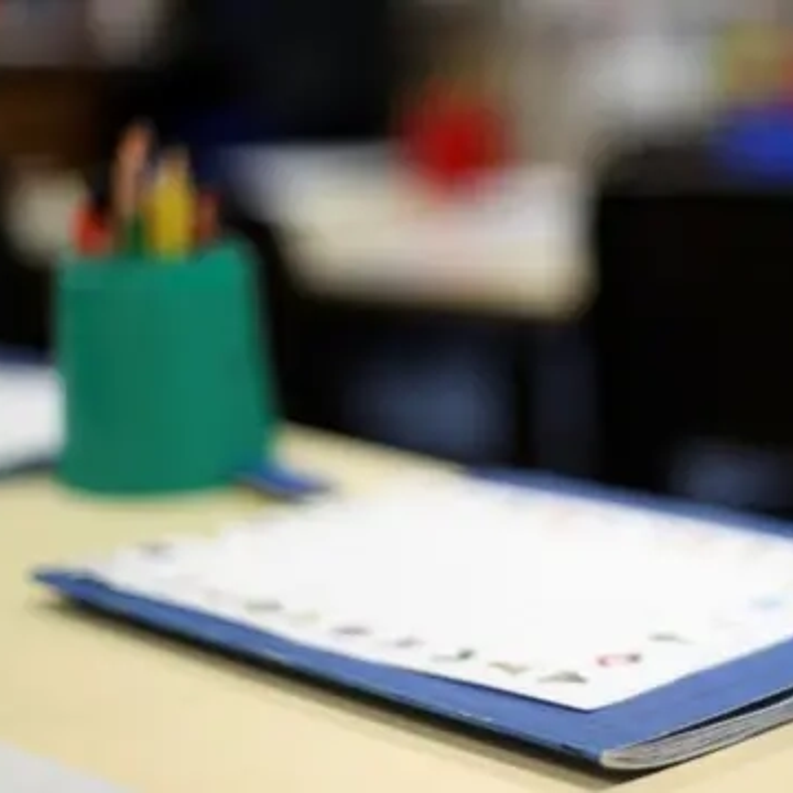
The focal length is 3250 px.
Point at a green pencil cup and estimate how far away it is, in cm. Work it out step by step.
Pixel: (161, 373)
Edges: (153, 494), (170, 265)
Apparent size = √((170 - 153)² + (494 - 265)²) = 230 px
Actual size ≈ 9.6 cm
Depth = focal length × actual size / apparent size = 3250 × 9.6 / 230 = 135.7 cm
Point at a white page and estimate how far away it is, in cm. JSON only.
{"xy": [514, 587], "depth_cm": 115.9}
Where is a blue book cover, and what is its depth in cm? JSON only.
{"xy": [584, 730], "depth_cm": 100.2}
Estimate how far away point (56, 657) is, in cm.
111.5
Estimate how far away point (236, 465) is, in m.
1.376
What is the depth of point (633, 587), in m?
1.152
